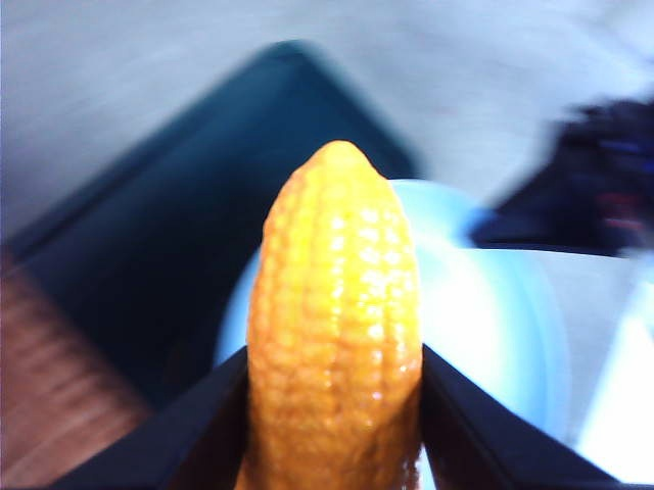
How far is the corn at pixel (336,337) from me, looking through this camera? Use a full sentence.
The camera sees the corn at pixel (336,337) at a depth of 86 millimeters.

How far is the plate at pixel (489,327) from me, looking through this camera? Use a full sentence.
The camera sees the plate at pixel (489,327) at a depth of 365 millimeters.

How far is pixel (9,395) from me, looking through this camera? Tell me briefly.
The camera sees pixel (9,395) at a depth of 226 millimeters.

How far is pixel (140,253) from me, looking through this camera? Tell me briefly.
The camera sees pixel (140,253) at a depth of 290 millimeters.

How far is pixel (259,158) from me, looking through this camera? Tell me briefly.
The camera sees pixel (259,158) at a depth of 340 millimeters.

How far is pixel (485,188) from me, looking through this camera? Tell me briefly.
The camera sees pixel (485,188) at a depth of 416 millimeters.

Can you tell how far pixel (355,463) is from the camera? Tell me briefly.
The camera depth at pixel (355,463) is 84 millimeters.

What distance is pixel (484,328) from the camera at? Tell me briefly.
Pixel (484,328) has a depth from the camera of 362 millimeters.

